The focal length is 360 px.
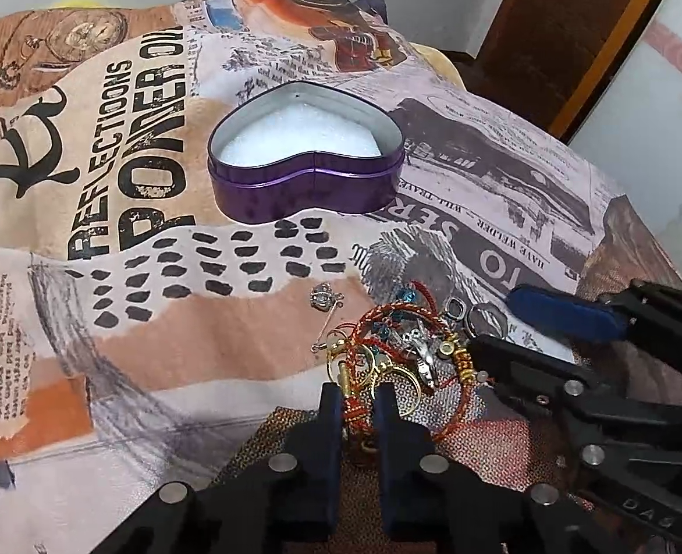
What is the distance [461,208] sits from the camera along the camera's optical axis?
19.0 cm

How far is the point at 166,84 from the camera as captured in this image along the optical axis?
0.732 feet

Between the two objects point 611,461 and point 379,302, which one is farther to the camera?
point 379,302

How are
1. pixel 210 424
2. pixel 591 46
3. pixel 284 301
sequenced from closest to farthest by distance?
pixel 210 424 < pixel 284 301 < pixel 591 46

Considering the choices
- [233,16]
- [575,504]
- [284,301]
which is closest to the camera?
[575,504]

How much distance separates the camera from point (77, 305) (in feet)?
0.383

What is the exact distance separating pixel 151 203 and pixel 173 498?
6.09 inches

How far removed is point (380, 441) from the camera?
0.285 ft

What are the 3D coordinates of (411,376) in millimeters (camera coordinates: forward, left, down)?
(132, -27, 38)

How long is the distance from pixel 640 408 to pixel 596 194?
239mm

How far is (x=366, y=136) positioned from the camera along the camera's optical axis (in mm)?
188

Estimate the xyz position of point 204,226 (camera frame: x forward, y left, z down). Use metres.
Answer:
(0.165, 0.067, -0.025)

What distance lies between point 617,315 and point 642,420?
63 mm

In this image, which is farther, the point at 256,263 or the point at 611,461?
the point at 256,263

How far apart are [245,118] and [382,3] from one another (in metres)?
1.363

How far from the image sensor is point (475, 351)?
0.133 m

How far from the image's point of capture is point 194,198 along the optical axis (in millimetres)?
178

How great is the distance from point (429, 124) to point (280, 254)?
0.160 metres

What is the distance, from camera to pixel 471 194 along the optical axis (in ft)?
0.651

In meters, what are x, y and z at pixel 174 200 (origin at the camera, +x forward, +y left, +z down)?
(0.175, 0.090, -0.042)

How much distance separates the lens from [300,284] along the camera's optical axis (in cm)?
15.4

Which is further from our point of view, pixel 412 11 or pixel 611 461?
pixel 412 11

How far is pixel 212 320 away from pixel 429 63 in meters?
0.473
